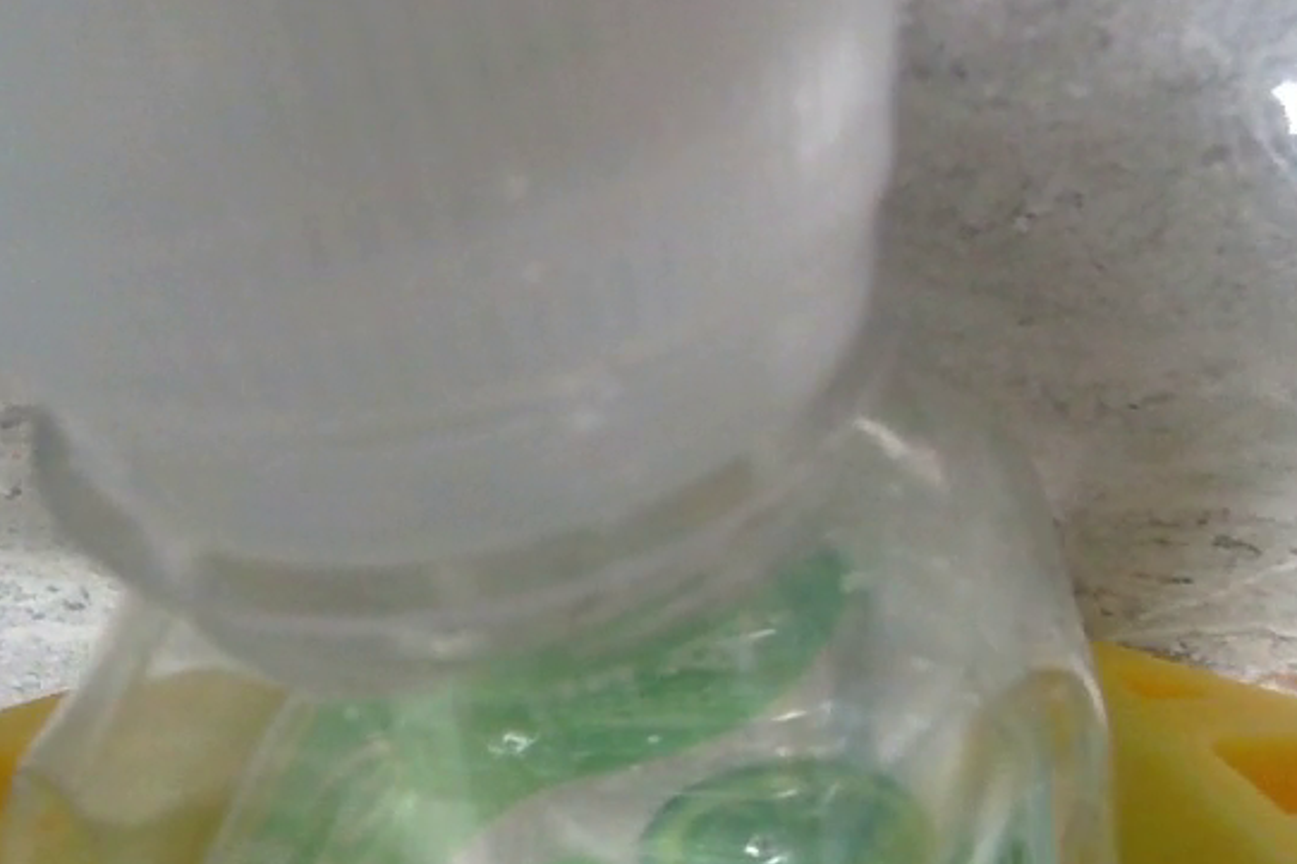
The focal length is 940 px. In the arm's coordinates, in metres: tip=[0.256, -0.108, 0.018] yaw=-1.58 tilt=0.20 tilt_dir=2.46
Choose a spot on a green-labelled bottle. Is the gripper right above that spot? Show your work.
Green-labelled bottle: pixel (671, 817)
Going straight down, the gripper lands at: (668, 689)
Offset right in the image ≈ 0.002 m
Offset up in the image ≈ 0.001 m
Image right, in the arm's axes = (cos(yaw), sin(yaw)) = (cos(-1.58), sin(-1.58)) = (-0.009, -1.000)
Image up, in the arm's axes = (-sin(yaw), cos(yaw)) = (1.000, -0.009)
Move = offset right · image right + offset up · image up = 0.002 · (-0.009, -1.000) + 0.001 · (1.000, -0.009) = (0.001, -0.002) m
Goal = tip + move = (0.256, -0.108) + (0.001, -0.002) = (0.257, -0.110) m
Length of the move = √(0.001² + (-0.002)²) = 0.002 m
Lined up (within 0.02 m)? 0.002 < 0.02, so yes
